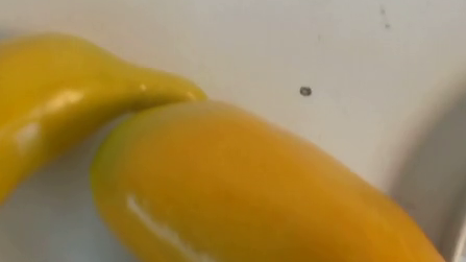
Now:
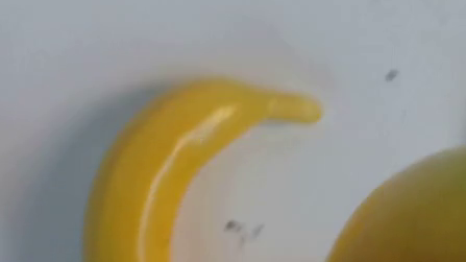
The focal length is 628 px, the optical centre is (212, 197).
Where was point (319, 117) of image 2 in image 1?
hidden
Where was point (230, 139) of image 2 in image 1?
[61, 148]
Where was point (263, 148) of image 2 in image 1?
hidden
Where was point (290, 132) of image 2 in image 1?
hidden
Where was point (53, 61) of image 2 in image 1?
out of view
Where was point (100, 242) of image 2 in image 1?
out of view
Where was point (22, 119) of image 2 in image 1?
out of view
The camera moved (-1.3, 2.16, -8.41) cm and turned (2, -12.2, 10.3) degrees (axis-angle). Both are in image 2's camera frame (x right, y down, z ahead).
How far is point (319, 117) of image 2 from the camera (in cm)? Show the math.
Match in image 1: hidden, so can't triangulate
Depth ≈ 28.6 cm
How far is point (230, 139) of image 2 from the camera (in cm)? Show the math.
Match in image 1: (61, 148)
Lens distortion: small
With the camera's turn undone = (61, 148) rotated by (-2, 12.2, -10.3) degrees = (193, 186)
Disparity in y = 186 - 139 = 47 px
Pixels from centre = 186 - 197 = -11 px
Depth = (focal length * move down - pixels from centre * move ahead) / disparity = (628 * 2.16 - (-11) * (-8.41)) / 47 = (1356.48 - 92.51) / 47 = 1263.97 / 47 = 26.9 cm
